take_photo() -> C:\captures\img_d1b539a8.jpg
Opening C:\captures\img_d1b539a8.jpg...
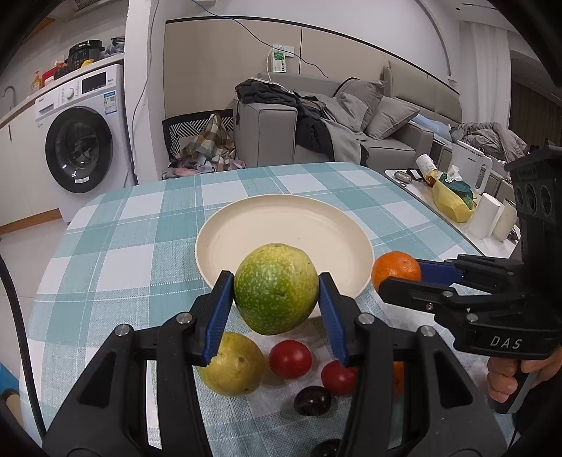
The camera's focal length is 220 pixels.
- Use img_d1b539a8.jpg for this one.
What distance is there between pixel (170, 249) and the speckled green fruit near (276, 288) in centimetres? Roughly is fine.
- 20 cm
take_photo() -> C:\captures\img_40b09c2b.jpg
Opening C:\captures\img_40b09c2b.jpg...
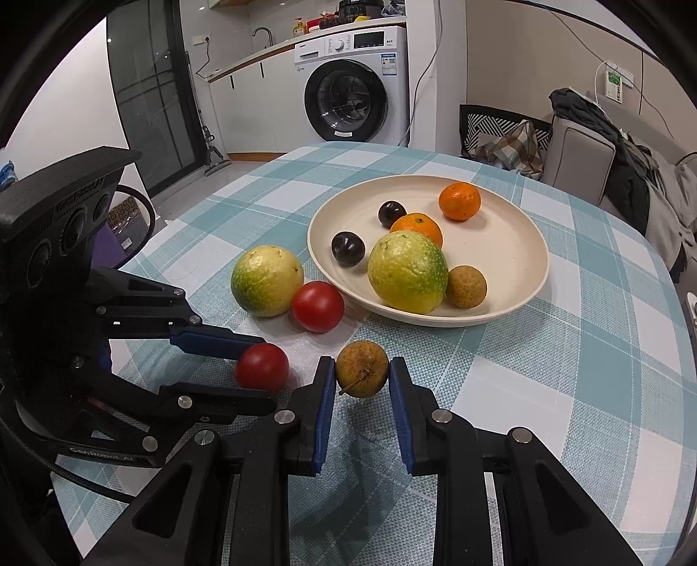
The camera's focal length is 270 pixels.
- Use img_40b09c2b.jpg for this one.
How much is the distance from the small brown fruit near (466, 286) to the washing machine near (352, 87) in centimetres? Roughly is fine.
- 155 cm
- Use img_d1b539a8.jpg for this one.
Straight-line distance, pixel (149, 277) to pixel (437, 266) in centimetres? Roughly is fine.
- 28 cm
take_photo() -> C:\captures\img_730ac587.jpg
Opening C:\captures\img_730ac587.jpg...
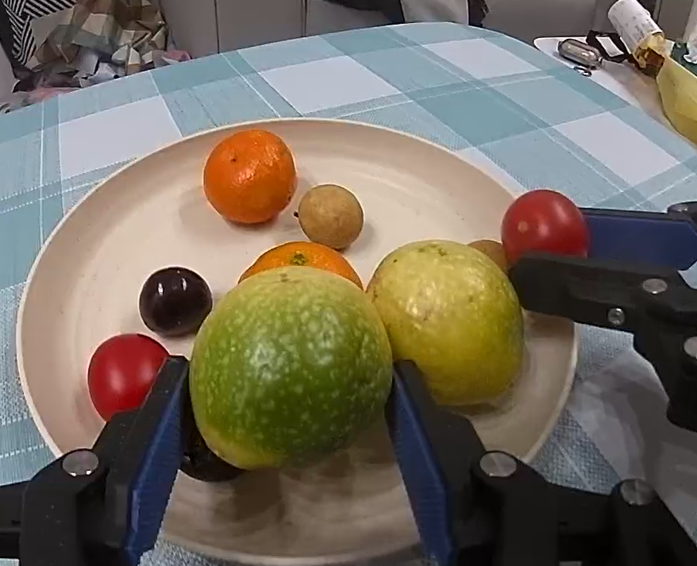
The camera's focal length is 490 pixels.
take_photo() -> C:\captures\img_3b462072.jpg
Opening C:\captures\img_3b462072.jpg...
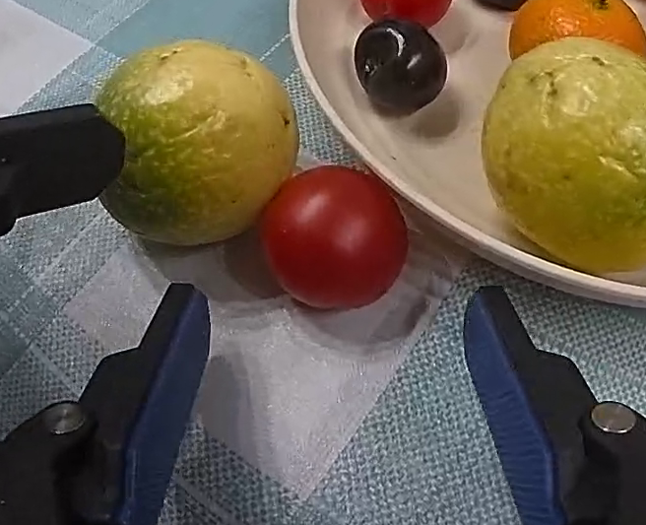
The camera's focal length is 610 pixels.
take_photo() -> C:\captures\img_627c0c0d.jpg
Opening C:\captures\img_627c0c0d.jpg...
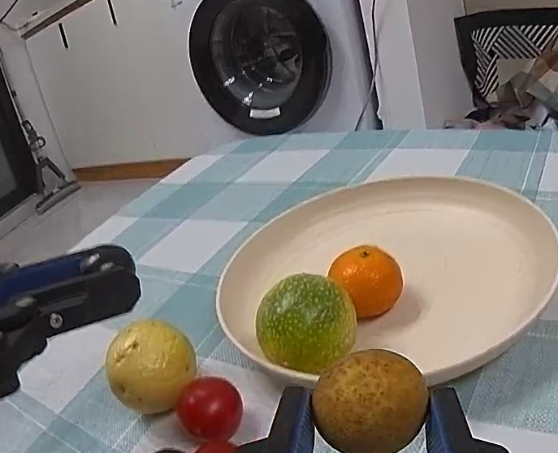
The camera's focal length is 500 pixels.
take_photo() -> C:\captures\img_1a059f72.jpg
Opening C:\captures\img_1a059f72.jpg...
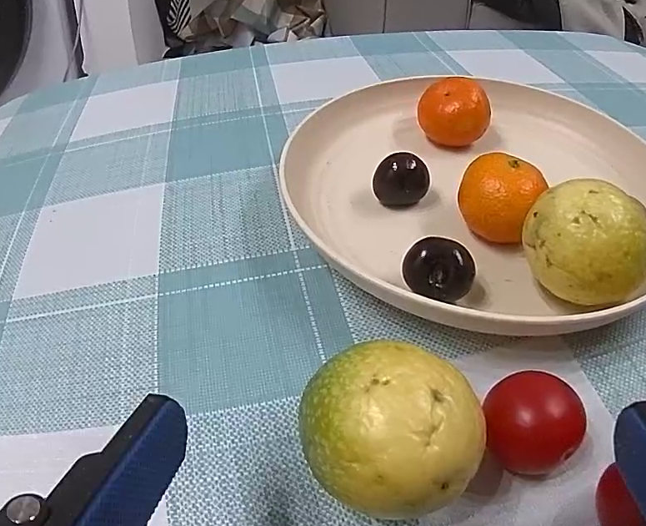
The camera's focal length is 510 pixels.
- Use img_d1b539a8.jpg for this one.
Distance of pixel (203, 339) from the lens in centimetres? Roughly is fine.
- 7 cm
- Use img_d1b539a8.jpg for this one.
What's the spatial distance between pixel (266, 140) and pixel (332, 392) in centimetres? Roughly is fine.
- 94 cm
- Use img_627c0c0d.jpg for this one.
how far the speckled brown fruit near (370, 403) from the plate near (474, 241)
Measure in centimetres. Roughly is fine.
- 22 cm
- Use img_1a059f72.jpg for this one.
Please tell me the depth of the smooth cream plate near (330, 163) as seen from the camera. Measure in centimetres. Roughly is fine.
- 26 cm
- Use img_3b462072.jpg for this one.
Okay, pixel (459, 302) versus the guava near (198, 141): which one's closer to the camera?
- the guava near (198, 141)
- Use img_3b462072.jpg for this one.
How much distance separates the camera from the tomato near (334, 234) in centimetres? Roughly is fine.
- 12 cm
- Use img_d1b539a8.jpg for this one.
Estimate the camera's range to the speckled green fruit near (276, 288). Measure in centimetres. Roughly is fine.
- 10 cm
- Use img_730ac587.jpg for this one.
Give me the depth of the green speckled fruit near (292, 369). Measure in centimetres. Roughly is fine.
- 9 cm
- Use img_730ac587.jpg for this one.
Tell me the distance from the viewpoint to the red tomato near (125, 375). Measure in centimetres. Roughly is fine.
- 13 cm
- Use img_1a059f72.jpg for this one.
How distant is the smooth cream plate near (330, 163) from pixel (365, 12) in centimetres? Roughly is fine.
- 89 cm
